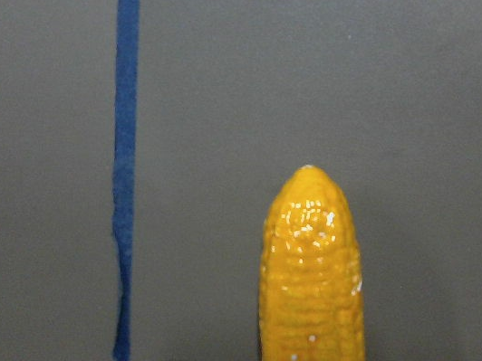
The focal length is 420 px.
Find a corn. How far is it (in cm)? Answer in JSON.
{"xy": [310, 280], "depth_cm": 14.0}
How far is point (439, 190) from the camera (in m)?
0.178
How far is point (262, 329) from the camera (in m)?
0.148
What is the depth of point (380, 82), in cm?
17.8
